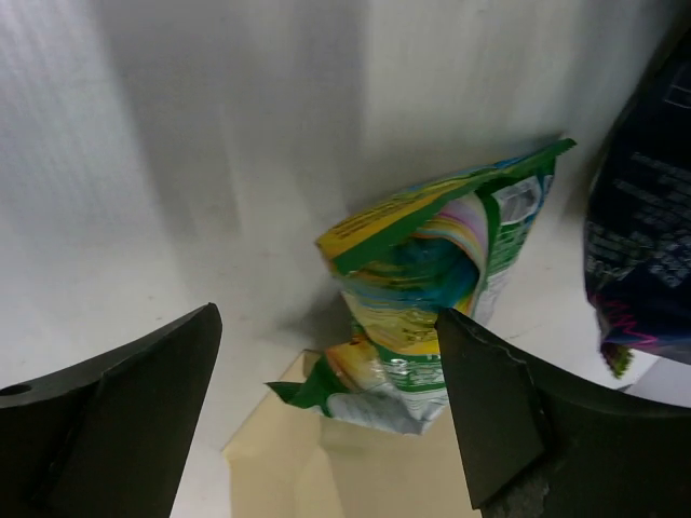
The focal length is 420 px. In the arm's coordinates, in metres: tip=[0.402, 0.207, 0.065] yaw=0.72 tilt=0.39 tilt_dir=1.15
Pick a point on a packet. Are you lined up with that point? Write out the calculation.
Packet: pixel (437, 247)
Going straight down, the gripper lands at: (293, 235)
Error right in the picture ≈ 0.039 m
Error up in the picture ≈ 0.020 m, after correcting for the viewing angle (in raw pixels, the point is below the landing spot)
Picture right, in the arm's axes = (cos(yaw), sin(yaw)) = (cos(0.72), sin(0.72)) = (0.752, 0.659)
Picture up, in the arm's axes = (-sin(yaw), cos(yaw)) = (-0.659, 0.752)
Move = error right · picture right + error up · picture up = 0.039 · (0.752, 0.659) + 0.020 · (-0.659, 0.752) = (0.016, 0.041) m
Target = tip + move = (0.402, 0.207) + (0.016, 0.041) = (0.418, 0.248) m
Distance to move = √(0.016² + 0.041²) = 0.044 m
Lined up (within 0.02 m)? 0.044 ≥ 0.02, so no
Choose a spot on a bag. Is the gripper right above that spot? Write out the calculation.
Bag: pixel (639, 209)
Going straight down, the gripper lands at: (293, 235)
Error right in the picture ≈ 0.135 m
Error up in the picture ≈ 0.015 m
Picture right, in the arm's axes = (cos(yaw), sin(yaw)) = (cos(0.72), sin(0.72)) = (0.752, 0.659)
Picture up, in the arm's axes = (-sin(yaw), cos(yaw)) = (-0.659, 0.752)
Move = error right · picture right + error up · picture up = 0.135 · (0.752, 0.659) + 0.015 · (-0.659, 0.752) = (0.092, 0.100) m
Target = tip + move = (0.402, 0.207) + (0.092, 0.100) = (0.494, 0.307) m
Distance to move = √(0.092² + 0.100²) = 0.136 m
Lined up (within 0.02 m)? 0.136 ≥ 0.02, so no
